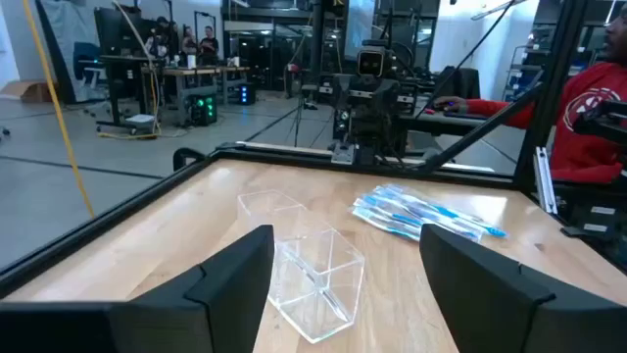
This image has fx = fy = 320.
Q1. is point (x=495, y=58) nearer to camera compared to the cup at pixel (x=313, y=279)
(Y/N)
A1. N

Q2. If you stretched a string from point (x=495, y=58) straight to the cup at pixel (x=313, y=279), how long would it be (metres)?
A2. 4.35 meters

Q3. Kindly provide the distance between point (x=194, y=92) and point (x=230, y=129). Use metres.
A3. 0.59 meters

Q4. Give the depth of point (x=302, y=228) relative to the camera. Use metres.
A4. 0.47 meters

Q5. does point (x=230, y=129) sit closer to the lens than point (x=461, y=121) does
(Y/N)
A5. N

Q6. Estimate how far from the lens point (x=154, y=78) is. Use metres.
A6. 3.53 meters

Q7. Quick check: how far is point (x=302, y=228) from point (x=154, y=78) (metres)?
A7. 3.74 meters

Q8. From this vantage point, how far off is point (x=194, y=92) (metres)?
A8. 3.74 meters

